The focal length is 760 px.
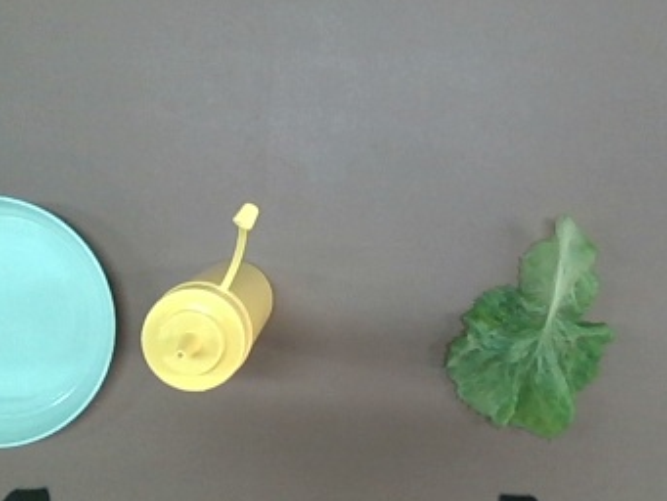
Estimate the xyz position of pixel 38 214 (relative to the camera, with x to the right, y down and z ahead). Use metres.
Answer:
(-0.228, -0.028, 0.581)

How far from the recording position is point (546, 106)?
58.8cm

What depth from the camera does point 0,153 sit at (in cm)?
59.9

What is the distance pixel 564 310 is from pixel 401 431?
0.526 feet

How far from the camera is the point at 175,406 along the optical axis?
0.613 meters

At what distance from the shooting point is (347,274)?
1.973 ft

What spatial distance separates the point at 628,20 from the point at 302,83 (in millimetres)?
258

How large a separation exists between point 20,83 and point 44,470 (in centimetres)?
31.4

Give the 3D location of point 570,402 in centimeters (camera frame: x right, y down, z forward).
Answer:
(18.4, 11.8, 59.0)

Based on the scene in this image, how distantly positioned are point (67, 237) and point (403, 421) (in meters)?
0.302

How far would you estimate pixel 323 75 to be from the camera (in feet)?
1.933

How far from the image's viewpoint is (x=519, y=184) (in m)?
0.594

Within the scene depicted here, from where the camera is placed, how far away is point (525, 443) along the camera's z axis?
61.0cm

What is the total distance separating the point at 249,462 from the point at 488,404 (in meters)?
0.197

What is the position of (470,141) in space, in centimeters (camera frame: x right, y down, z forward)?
(10.7, -8.5, 59.1)

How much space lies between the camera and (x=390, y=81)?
589 mm

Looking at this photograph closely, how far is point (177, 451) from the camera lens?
0.616 meters

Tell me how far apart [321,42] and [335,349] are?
24.2 cm
